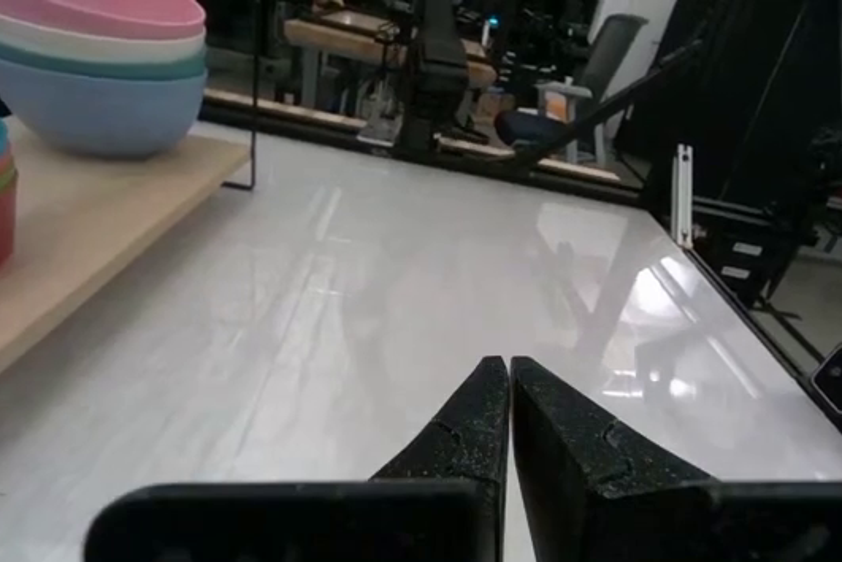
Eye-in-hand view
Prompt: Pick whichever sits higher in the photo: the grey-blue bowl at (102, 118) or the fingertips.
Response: the grey-blue bowl at (102, 118)

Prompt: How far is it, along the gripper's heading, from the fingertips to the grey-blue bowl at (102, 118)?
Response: approx. 11.9 in

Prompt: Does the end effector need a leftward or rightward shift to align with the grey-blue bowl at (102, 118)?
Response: left

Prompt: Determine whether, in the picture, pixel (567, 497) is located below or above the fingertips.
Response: below

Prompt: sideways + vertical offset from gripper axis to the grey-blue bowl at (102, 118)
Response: 11.0 in left / 1.8 in up

